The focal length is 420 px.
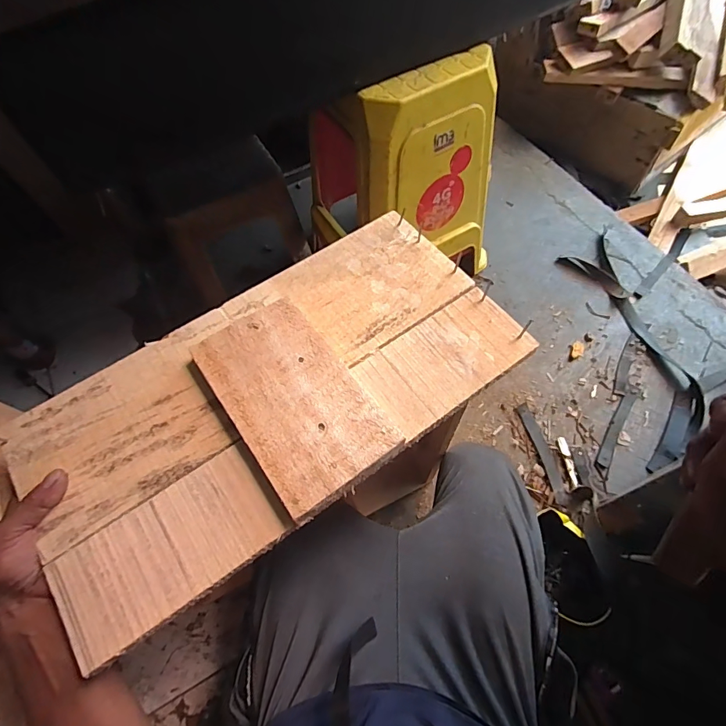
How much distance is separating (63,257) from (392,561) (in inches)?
40.86

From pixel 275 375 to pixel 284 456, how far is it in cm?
8.1

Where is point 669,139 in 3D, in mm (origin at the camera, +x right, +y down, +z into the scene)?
(849, -616, 1184)

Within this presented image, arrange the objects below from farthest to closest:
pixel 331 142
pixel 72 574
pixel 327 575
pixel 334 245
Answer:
pixel 331 142 > pixel 327 575 > pixel 334 245 > pixel 72 574

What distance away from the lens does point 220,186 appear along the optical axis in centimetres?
93.1

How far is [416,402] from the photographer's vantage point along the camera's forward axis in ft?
1.353

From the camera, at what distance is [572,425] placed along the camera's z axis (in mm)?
876

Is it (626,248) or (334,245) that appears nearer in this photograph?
(334,245)

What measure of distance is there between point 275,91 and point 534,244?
72.0 centimetres

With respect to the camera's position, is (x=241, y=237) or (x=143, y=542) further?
(x=241, y=237)

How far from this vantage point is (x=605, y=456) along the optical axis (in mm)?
839

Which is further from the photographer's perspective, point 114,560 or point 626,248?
point 626,248

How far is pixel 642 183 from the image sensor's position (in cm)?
132.9

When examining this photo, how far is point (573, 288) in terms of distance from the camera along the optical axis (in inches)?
41.03

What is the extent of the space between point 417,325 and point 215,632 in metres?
0.660

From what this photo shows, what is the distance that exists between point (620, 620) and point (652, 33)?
1.406 metres

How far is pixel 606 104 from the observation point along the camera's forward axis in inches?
48.24

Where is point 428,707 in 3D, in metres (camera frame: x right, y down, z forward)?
(0.072, 0.379, 0.444)

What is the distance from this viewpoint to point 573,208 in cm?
117.4

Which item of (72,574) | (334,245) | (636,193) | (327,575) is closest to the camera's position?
(72,574)

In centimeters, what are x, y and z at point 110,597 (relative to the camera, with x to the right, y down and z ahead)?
(-20.2, 18.8, 33.0)

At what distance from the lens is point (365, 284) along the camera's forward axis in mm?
482

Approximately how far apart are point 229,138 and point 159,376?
2.092ft
